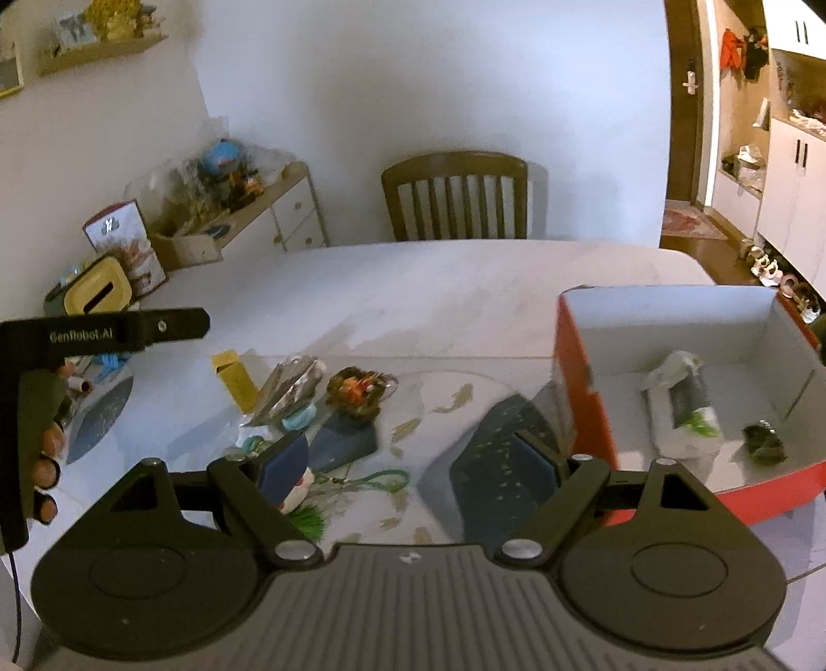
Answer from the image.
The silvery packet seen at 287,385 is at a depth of 36 centimetres.
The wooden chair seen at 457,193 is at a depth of 117 centimetres.
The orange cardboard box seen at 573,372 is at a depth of 30 centimetres.
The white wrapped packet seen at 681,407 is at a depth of 29 centimetres.
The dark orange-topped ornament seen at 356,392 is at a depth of 41 centimetres.
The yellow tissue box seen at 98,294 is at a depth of 63 centimetres.
